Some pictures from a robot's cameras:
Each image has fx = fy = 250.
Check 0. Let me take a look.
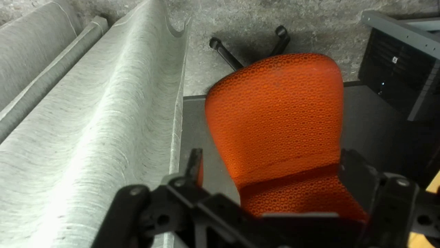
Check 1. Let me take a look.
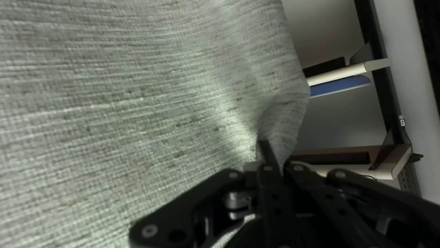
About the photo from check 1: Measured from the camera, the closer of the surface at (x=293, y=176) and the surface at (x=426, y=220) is the surface at (x=426, y=220).
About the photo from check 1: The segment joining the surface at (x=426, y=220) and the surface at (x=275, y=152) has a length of 7.1 cm.
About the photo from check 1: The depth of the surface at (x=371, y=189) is 10.7 cm.
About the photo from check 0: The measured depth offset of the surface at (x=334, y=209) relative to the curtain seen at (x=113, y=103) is 44.4 cm.
